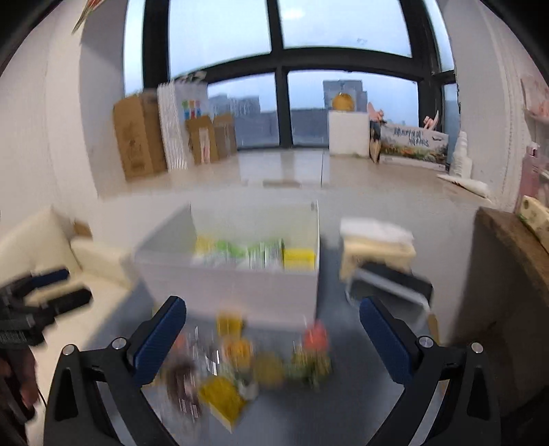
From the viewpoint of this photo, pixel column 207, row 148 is 0.798 m away.
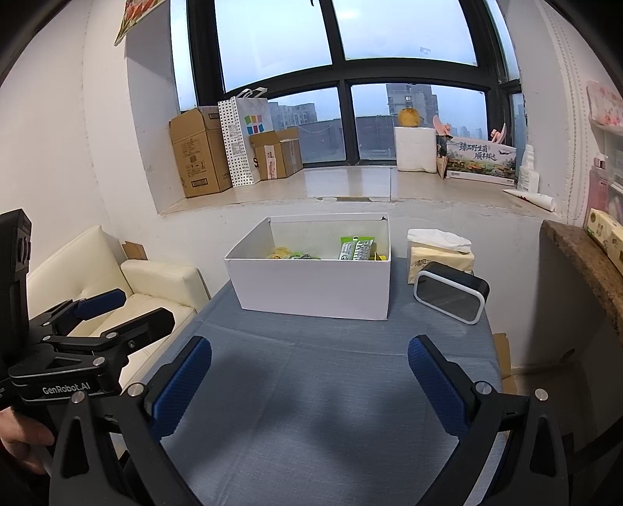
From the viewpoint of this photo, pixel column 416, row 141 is 0.730 m away.
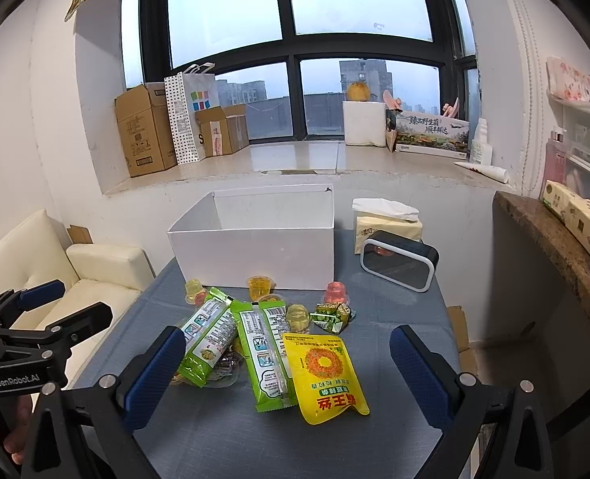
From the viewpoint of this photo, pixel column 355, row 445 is 0.186 m away.
